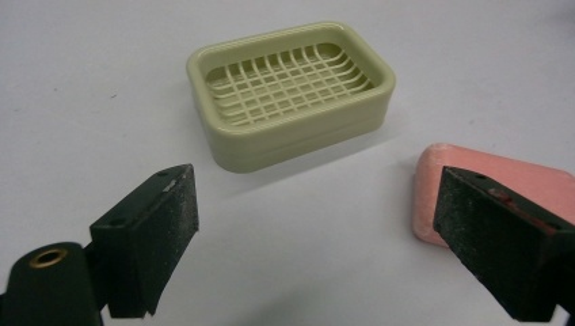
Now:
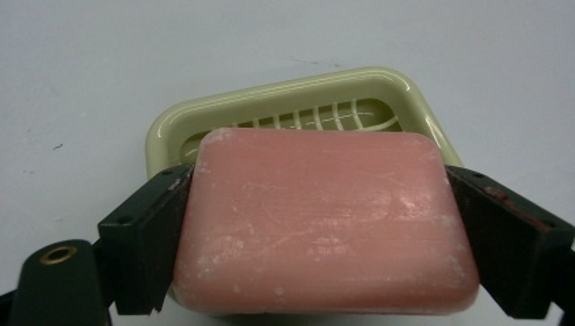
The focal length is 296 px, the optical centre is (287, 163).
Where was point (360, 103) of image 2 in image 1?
[319, 45]
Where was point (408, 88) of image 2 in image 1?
[347, 30]
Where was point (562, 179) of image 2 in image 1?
[459, 85]
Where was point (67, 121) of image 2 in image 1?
[116, 82]
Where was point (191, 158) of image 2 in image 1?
[212, 86]
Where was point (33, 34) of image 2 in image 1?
[81, 36]
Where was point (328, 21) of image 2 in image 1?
[292, 12]
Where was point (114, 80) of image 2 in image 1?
[146, 57]
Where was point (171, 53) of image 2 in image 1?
[184, 39]
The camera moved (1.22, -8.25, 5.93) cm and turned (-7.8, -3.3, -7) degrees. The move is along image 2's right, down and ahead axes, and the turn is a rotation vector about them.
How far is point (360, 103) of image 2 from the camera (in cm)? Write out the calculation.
Same point in image 1: (319, 45)
Lens distortion: small
With the camera's turn undone = (319, 45) rotated by (7.8, 3.3, 7) degrees = (357, 0)
Shift in y = 0 - 103 = -103 px
Pixels from centre = 0 - 163 = -163 px
Depth = (focal length * move down - pixels from centre * move ahead) / shift = (296 * (-8.25) - (-163) * 5.93) / (-103) = (-2442 - (-966.59)) / (-103) = -1475.41 / (-103) = 14.3 cm
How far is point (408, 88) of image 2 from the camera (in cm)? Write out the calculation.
Same point in image 1: (347, 30)
Lens distortion: small
With the camera's turn undone = (347, 30) rotated by (7.8, 3.3, 7) degrees = (390, -14)
Shift in y = -14 - 88 = -102 px
Pixels from centre = -14 - 163 = -177 px
Depth = (focal length * move down - pixels from centre * move ahead) / shift = (296 * (-8.25) - (-177) * 5.93) / (-102) = (-2442 - (-1049.61)) / (-102) = -1392.39 / (-102) = 13.7 cm
